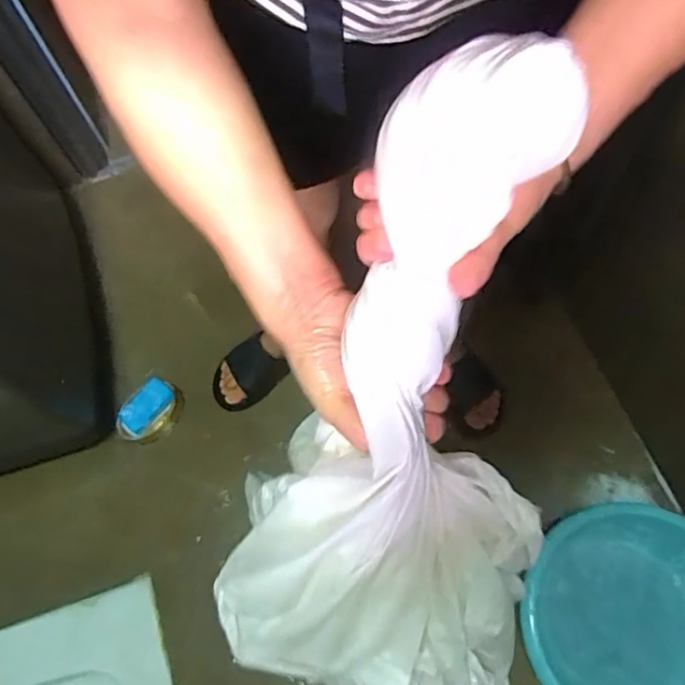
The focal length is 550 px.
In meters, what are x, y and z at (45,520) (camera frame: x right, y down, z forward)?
(-0.575, 0.346, 1.040)

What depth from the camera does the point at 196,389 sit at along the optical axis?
119.1 centimetres

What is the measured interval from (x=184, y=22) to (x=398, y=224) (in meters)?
0.164

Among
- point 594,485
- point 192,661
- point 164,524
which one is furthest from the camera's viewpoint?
point 594,485

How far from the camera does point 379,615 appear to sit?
14.85 inches

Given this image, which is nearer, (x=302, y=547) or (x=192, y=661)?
(x=302, y=547)

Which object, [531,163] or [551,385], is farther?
[551,385]

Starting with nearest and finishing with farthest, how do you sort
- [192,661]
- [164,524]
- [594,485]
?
[192,661] → [164,524] → [594,485]

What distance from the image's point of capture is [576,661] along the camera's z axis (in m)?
0.887

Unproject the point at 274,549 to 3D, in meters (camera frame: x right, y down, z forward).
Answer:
(-0.046, 0.139, 0.362)

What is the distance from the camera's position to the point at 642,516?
957 millimetres

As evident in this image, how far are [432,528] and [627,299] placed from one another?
42.29 inches

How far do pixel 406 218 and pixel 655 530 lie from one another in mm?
911

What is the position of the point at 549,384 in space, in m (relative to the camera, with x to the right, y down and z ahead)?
(0.470, 0.096, 1.254)

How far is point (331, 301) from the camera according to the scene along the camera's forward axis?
36.0 centimetres

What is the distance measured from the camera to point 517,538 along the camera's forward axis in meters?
0.359

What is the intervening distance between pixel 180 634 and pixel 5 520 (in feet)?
1.348

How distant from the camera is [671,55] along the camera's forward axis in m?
0.317

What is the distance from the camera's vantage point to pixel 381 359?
0.315 meters

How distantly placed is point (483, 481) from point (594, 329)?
1.026 meters

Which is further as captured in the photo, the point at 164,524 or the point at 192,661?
the point at 164,524

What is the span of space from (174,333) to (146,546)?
0.467 metres

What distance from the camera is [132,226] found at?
129.3cm
